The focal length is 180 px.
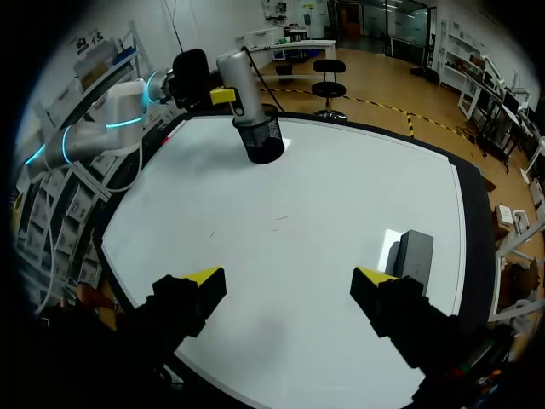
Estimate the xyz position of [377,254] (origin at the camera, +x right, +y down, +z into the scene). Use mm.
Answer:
(137, 73, 233)

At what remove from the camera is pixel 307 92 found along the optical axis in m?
2.083

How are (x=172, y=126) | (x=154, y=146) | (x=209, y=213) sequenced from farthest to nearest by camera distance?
(x=172, y=126) > (x=154, y=146) > (x=209, y=213)

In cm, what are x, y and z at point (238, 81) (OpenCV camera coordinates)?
(-7.3, -19.1, 22.4)

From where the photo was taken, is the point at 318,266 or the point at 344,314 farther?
the point at 318,266

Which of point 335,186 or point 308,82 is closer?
point 335,186

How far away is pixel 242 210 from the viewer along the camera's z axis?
31.3cm

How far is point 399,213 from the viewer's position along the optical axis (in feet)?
0.846

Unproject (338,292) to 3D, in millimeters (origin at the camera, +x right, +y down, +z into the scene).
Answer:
(73, 120, 217)

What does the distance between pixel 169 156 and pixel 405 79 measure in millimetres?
3901

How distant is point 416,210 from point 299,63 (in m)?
4.117

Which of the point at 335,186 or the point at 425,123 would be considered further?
the point at 425,123

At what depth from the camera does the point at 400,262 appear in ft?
0.642

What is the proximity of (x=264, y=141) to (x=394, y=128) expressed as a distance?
1.763 meters

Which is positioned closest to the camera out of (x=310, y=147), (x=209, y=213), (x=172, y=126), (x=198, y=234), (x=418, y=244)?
(x=418, y=244)

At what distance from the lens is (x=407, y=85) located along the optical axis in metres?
2.052

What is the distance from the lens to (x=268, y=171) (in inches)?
13.81

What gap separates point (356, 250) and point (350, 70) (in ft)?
11.775

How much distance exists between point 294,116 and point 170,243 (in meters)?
0.430

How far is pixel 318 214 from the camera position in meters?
0.285

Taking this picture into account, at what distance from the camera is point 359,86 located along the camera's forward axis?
6.720ft

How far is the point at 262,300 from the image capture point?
0.750ft

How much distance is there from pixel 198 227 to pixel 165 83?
1.049ft
